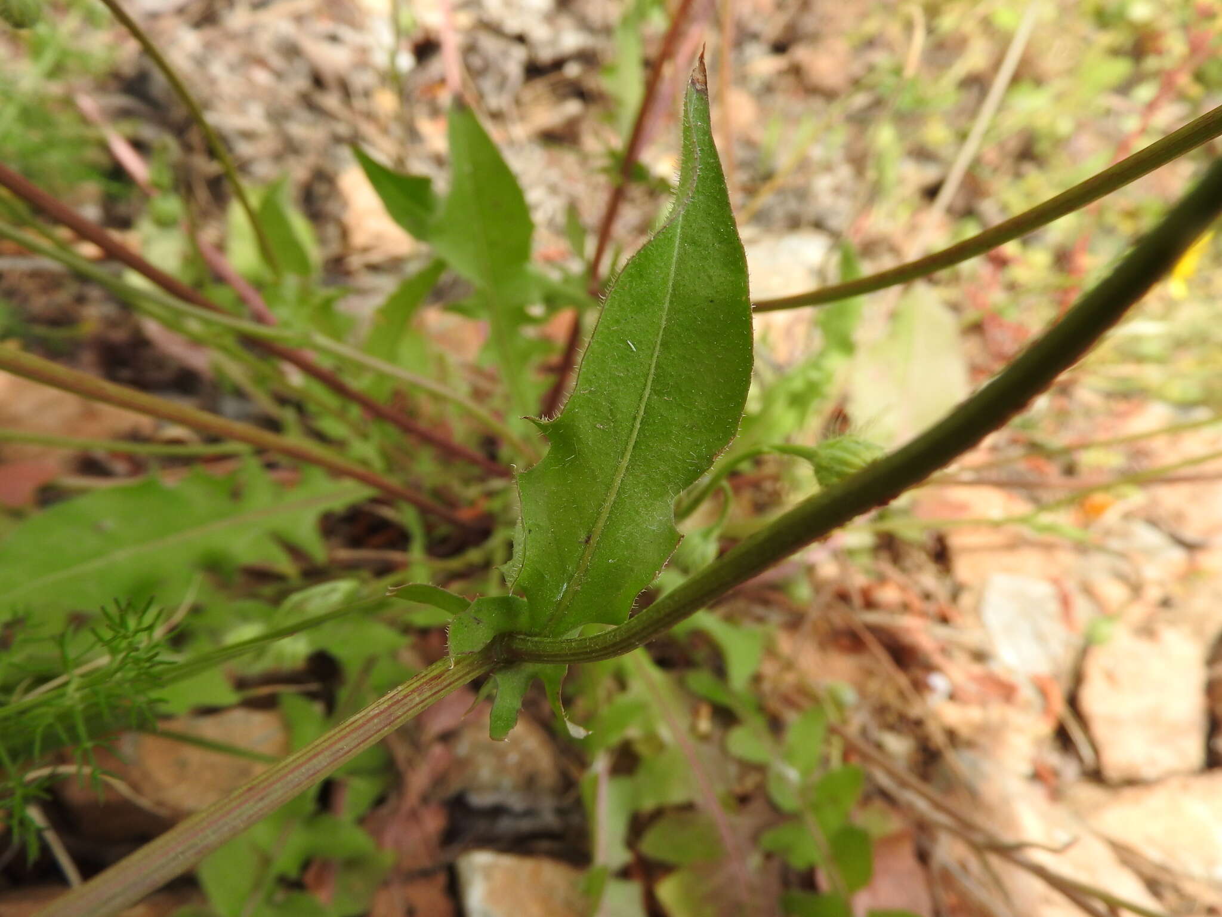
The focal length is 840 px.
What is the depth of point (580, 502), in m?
0.075
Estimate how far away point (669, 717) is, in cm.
15.1
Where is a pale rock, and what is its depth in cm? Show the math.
Location: (198, 765)
Opposite edges: (125, 780), (287, 731)
Size in pixels = sqrt((287 - 125)^2 + (780 - 731)^2) = 169 px
Real size ≈ 2.7 cm
Distance from the camera = focal length * real size / size in pixels = 840 * 2.7 / 169 = 13.4 cm
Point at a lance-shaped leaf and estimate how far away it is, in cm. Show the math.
Location: (630, 423)
Opposite edges: (503, 731), (704, 81)
Size in pixels = sqrt((704 - 503)^2 + (731 - 81)^2) = 680 px
Real size ≈ 5.8 cm
Distance from the camera = focal length * real size / size in pixels = 840 * 5.8 / 680 = 7.2 cm
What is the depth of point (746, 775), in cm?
16.3
